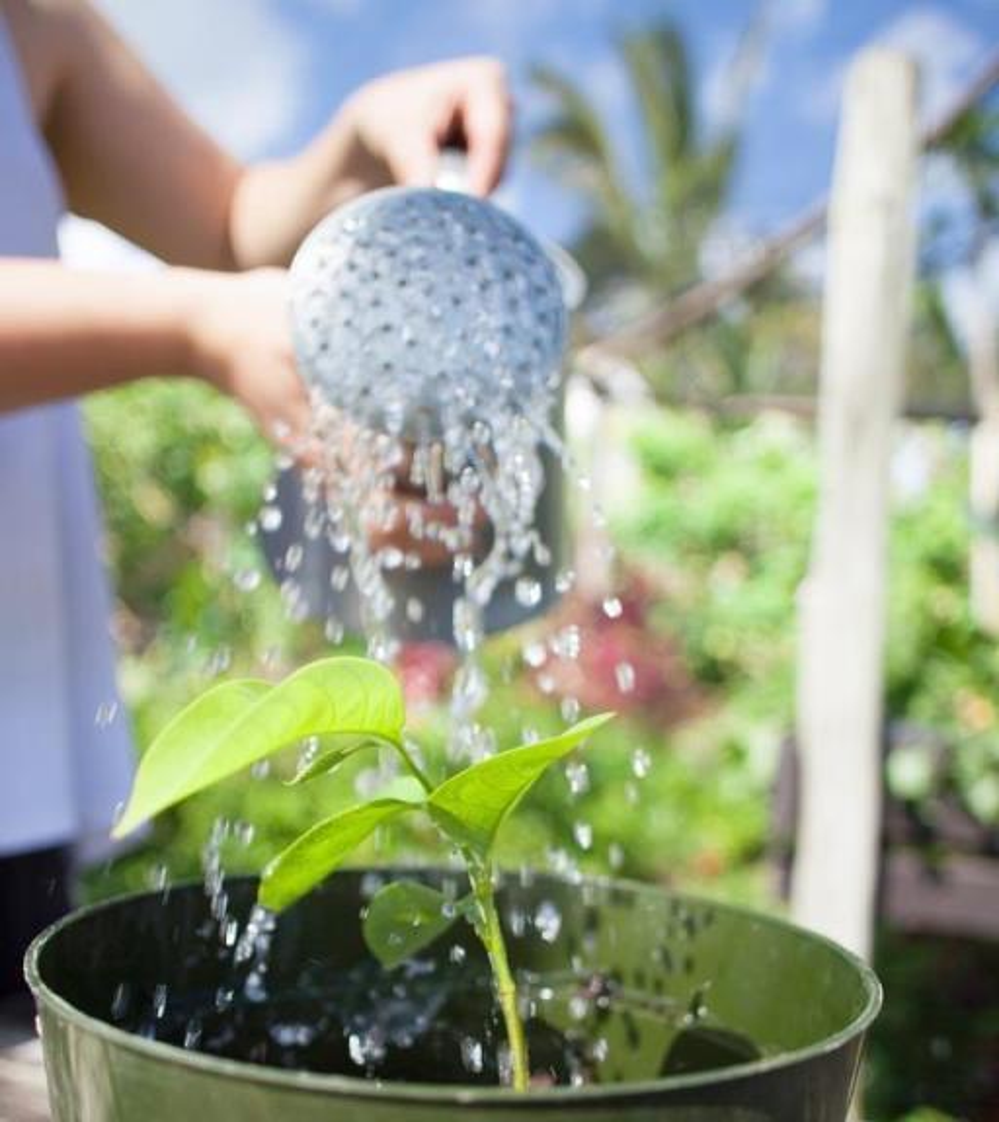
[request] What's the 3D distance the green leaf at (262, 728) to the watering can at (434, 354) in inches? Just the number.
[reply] 16.3
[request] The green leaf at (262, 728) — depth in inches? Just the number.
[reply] 30.5
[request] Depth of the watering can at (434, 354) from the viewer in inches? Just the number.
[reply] 45.6
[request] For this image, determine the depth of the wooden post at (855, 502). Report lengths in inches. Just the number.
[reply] 128.9
